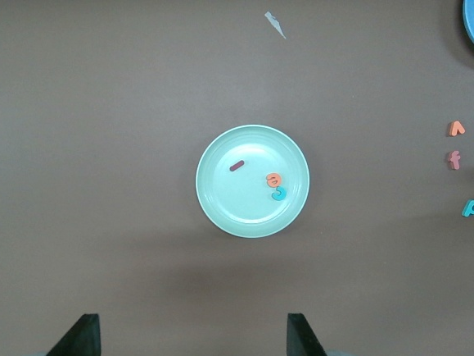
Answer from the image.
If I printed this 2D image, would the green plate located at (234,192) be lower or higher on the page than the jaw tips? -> Higher.
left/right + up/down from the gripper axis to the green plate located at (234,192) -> Right by 4.6 centimeters, up by 4.1 centimeters.
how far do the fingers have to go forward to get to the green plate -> Roughly 41.4 centimeters.
